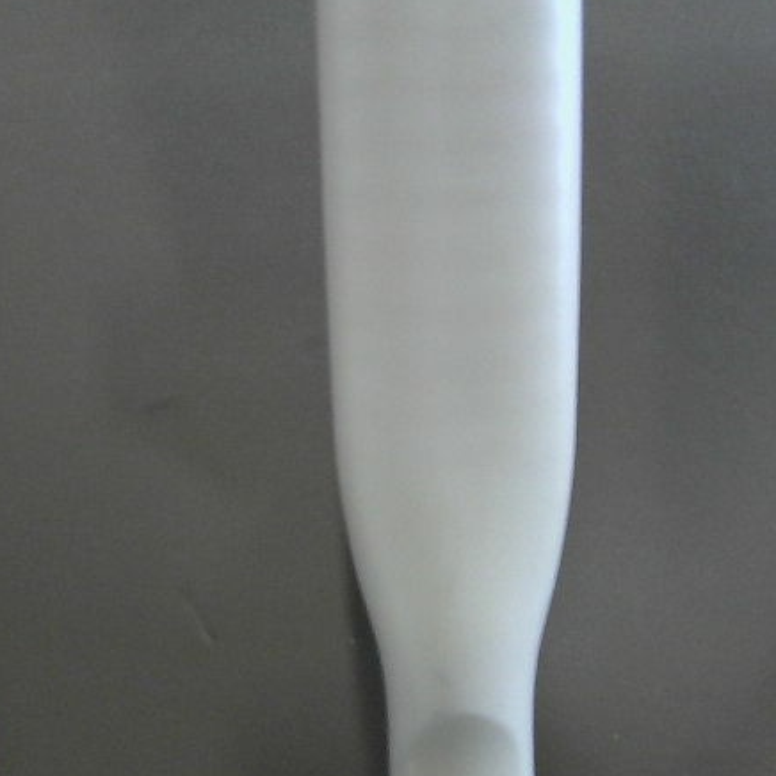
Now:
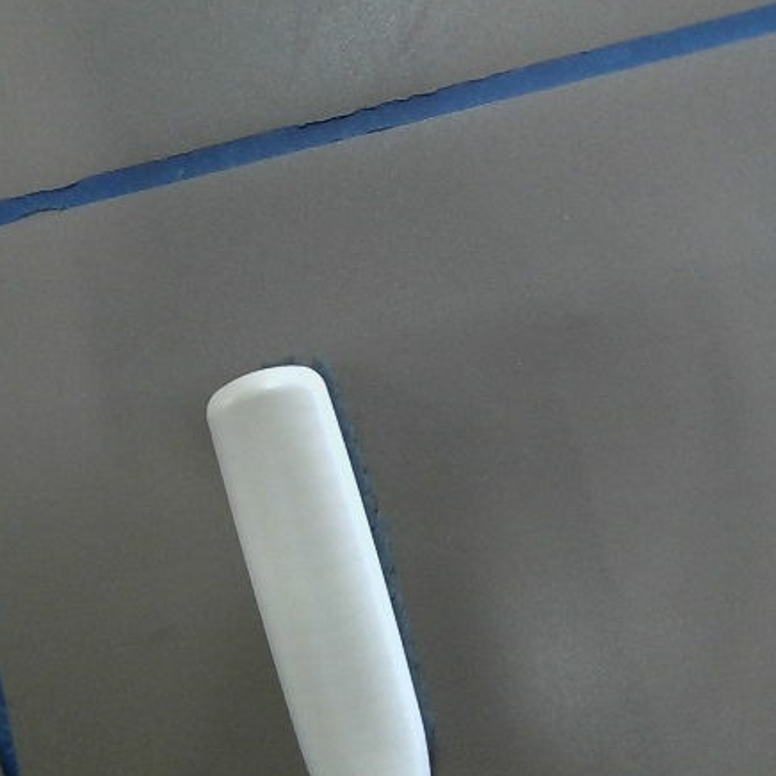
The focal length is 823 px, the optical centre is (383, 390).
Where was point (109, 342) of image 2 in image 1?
[145, 5]
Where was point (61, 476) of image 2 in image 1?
[57, 178]
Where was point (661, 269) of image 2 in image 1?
out of view
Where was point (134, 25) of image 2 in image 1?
out of view
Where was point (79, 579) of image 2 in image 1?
[65, 318]
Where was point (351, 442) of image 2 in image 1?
hidden
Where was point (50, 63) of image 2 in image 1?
out of view
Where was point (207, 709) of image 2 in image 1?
[207, 506]
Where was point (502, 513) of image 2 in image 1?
[626, 326]
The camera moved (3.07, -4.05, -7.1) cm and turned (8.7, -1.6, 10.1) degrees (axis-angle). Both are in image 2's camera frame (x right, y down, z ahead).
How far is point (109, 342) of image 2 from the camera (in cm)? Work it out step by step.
Same point in image 1: (145, 5)
Lens distortion: small
With the camera's turn undone = (145, 5) rotated by (-8.7, 1.6, -10.1) degrees = (132, 192)
Shift in y = 192 − 342 = -150 px
Pixels from centre = 192 − 390 = -198 px
Depth = (focal length × move down − pixels from centre × move ahead) ÷ shift = (823 × (-4.05) − (-198) × (-7.1)) ÷ (-150) = (-3333.15 − 1405.8) ÷ (-150) = -4738.95 ÷ (-150) = 31.6 cm
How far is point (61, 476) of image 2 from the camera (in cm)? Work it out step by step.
Same point in image 1: (57, 178)
Lens distortion: small
With the camera's turn undone = (57, 178) rotated by (-8.7, 1.6, -10.1) degrees = (70, 364)
Shift in y = 364 − 476 = -112 px
Pixels from centre = 364 − 390 = -26 px
Depth = (focal length × move down − pixels from centre × move ahead) ÷ shift = (823 × (-4.05) − (-26) × (-7.1)) ÷ (-112) = (-3333.15 − 184.6) ÷ (-112) = -3517.75 ÷ (-112) = 31.4 cm
